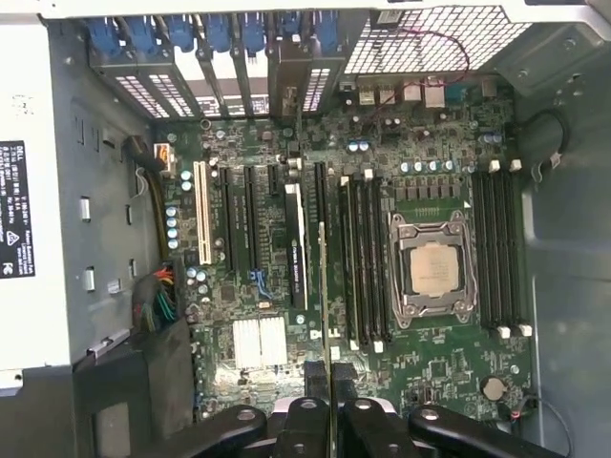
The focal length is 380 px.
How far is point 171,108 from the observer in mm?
291

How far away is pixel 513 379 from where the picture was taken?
347 mm

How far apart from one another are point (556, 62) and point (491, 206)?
0.128 m

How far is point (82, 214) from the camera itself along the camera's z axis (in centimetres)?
20.0

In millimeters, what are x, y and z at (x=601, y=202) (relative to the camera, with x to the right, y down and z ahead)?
(212, -23, 265)

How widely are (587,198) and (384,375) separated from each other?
215 millimetres

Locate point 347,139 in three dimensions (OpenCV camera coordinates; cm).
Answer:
(3.8, -8.4, 33.6)

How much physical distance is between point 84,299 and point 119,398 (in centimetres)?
5.5

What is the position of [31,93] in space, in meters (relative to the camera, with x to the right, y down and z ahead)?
(-0.129, -0.067, 0.176)

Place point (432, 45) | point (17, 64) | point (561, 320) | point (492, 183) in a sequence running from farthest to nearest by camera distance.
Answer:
1. point (492, 183)
2. point (561, 320)
3. point (432, 45)
4. point (17, 64)

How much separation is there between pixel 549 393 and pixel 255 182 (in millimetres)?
320

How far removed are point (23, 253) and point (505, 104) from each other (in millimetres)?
385

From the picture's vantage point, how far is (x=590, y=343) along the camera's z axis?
0.284 metres

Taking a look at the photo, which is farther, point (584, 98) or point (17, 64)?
point (584, 98)

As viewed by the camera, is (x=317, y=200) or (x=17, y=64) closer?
(x=17, y=64)

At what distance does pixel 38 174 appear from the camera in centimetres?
17.7

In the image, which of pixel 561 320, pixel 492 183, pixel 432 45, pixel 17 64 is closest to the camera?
pixel 17 64

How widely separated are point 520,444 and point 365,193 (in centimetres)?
25.5

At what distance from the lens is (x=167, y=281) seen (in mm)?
295

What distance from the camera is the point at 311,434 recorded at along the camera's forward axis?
0.316 feet

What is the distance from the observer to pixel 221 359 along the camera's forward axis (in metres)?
0.327

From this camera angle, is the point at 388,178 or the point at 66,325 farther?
the point at 388,178

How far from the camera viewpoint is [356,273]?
0.334 meters
